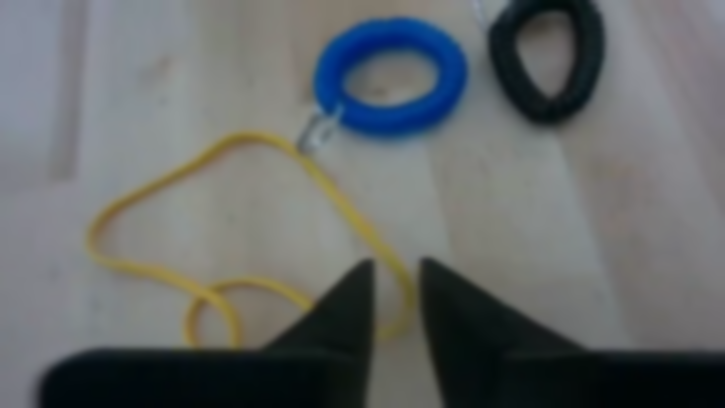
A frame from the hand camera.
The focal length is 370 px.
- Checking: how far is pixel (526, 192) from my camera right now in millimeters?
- approximately 125 mm
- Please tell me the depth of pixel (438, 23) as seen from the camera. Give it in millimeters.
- approximately 148 mm
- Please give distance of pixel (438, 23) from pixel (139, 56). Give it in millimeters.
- approximately 125 mm
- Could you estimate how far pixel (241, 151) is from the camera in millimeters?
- approximately 136 mm
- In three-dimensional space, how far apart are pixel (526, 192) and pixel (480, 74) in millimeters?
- approximately 49 mm
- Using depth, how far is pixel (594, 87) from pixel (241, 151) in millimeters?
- approximately 130 mm
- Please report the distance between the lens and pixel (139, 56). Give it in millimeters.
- approximately 153 mm
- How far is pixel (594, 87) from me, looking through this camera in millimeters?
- approximately 130 mm
